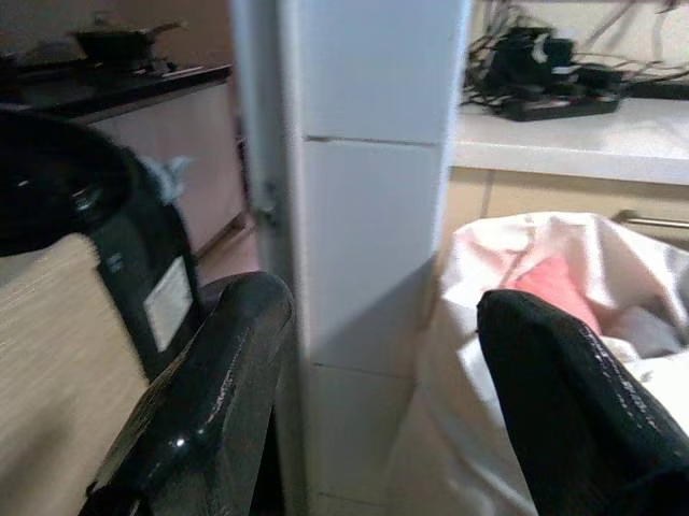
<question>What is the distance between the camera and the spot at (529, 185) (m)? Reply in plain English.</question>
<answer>Measured from the camera, the spot at (529, 185) is 0.589m away.</answer>
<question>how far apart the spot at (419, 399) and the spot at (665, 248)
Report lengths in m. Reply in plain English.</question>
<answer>A straight line from the spot at (419, 399) to the spot at (665, 248) would be 0.328m long.</answer>
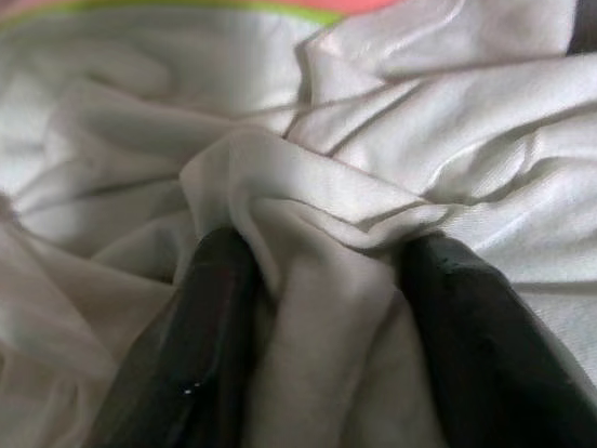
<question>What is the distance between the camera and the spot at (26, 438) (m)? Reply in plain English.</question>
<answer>Measured from the camera, the spot at (26, 438) is 0.083m away.</answer>
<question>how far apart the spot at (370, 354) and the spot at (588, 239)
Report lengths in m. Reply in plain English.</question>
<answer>A straight line from the spot at (370, 354) to the spot at (588, 239) would be 0.055m long.</answer>
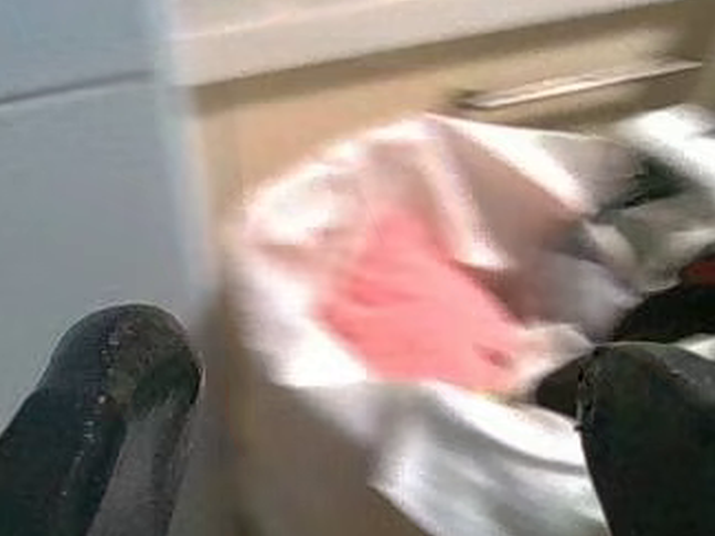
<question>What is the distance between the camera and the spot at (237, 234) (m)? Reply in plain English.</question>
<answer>Measured from the camera, the spot at (237, 234) is 0.400m away.</answer>
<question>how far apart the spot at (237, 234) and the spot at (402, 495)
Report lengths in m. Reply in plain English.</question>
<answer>A straight line from the spot at (237, 234) to the spot at (402, 495) would be 0.143m long.</answer>
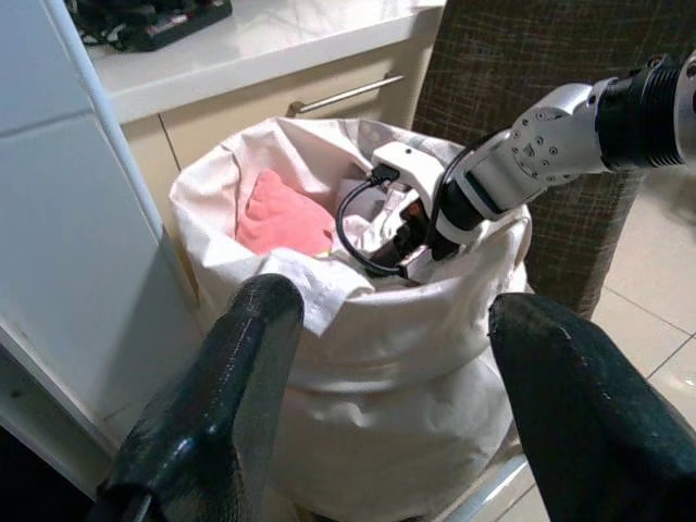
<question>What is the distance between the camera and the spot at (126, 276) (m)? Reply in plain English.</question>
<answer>Measured from the camera, the spot at (126, 276) is 0.368m away.</answer>
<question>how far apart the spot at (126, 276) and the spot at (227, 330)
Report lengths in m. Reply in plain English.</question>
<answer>A straight line from the spot at (126, 276) to the spot at (227, 330) would be 0.341m long.</answer>
